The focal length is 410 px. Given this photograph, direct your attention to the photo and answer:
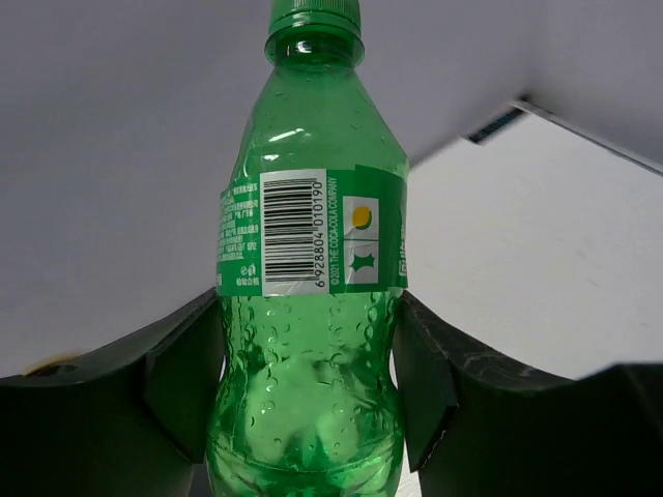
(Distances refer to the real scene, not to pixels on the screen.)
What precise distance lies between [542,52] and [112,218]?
717 mm

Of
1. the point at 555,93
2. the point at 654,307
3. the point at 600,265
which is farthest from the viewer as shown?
the point at 555,93

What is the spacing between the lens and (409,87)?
60.5cm

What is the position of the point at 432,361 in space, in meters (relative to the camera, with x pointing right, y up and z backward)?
(0.023, -0.024, -0.088)

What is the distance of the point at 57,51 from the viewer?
390 millimetres

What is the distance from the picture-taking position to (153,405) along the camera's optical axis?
8.4 centimetres

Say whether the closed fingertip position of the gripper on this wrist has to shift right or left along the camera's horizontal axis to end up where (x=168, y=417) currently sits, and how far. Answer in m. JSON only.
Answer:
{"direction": "left", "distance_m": 0.030}

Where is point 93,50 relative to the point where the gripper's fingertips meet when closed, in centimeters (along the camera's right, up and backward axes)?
(-22.4, 21.9, -25.2)

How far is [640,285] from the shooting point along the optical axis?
0.473 m

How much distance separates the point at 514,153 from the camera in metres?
0.653

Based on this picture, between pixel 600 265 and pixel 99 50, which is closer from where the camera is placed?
pixel 99 50

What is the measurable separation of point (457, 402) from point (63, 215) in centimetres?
54.3

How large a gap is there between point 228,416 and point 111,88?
1.438 ft

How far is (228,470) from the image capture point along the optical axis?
0.103 meters

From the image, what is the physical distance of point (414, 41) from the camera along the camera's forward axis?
562 mm

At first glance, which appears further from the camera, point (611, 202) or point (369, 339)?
point (611, 202)

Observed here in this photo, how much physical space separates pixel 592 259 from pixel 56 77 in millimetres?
644

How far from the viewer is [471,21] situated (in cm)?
58.4

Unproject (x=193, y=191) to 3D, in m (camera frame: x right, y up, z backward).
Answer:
(-0.176, 0.083, -0.549)

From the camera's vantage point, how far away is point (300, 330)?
10.1 cm

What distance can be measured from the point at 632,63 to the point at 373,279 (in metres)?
0.666

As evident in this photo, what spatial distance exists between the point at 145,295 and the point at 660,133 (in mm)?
791

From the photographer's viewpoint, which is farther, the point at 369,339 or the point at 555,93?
the point at 555,93

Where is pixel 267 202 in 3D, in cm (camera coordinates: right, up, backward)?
(-1.4, 1.3, -10.3)

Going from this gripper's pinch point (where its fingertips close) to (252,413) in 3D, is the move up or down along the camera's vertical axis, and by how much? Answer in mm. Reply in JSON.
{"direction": "down", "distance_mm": 24}

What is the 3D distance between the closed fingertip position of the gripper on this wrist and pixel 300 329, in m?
0.048

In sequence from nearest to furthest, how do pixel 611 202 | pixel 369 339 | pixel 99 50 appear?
pixel 369 339
pixel 99 50
pixel 611 202
